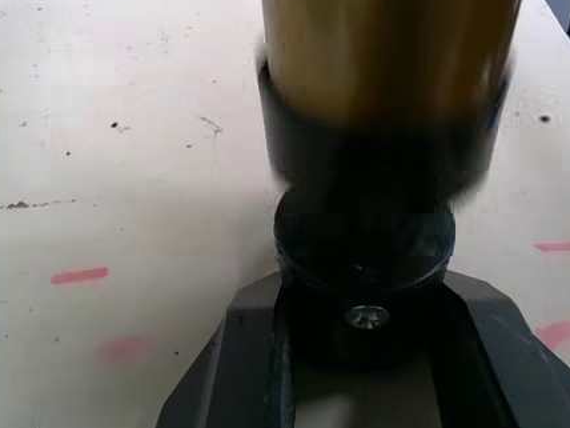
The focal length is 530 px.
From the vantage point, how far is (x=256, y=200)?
114mm

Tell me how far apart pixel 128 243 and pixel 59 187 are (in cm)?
2.4

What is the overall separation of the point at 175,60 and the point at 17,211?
59 millimetres

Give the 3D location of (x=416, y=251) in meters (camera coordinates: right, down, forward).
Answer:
(0.019, 0.005, 0.076)

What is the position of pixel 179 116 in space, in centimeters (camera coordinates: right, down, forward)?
(-2.6, -2.4, 13.1)

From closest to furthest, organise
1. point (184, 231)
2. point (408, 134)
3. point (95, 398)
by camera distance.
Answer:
point (408, 134), point (95, 398), point (184, 231)

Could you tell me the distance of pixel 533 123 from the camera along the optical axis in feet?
0.43

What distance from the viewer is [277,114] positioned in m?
0.07

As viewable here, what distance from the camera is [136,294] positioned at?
0.328 ft

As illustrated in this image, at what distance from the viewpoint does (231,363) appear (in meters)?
0.07

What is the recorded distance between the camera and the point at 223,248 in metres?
0.11

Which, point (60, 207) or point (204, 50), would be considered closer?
point (60, 207)

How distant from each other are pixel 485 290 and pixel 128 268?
6.7 centimetres

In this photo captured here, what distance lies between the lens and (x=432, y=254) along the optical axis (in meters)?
0.08

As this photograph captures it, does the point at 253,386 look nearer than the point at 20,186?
Yes

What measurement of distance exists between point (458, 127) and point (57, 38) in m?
0.13

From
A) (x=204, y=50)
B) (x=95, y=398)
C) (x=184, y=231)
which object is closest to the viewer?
(x=95, y=398)

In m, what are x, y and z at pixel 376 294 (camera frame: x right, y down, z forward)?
(0.013, 0.011, 0.074)

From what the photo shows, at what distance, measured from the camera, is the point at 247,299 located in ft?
0.28

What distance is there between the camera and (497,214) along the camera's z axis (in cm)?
11.2

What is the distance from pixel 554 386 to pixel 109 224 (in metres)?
0.09

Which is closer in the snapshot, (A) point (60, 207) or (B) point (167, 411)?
(B) point (167, 411)

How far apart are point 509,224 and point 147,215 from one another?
7.7 centimetres
